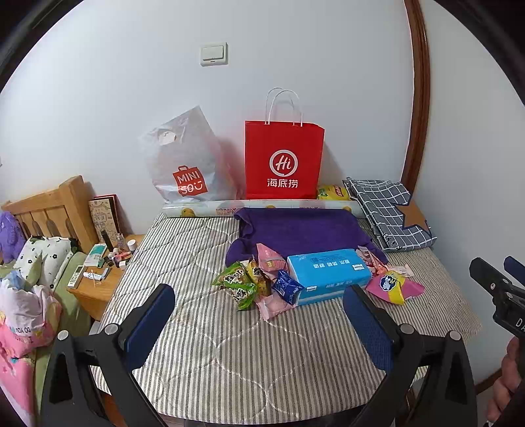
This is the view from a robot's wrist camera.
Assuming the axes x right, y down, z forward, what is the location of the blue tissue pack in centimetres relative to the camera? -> (11.8, 8.1, 34.4)
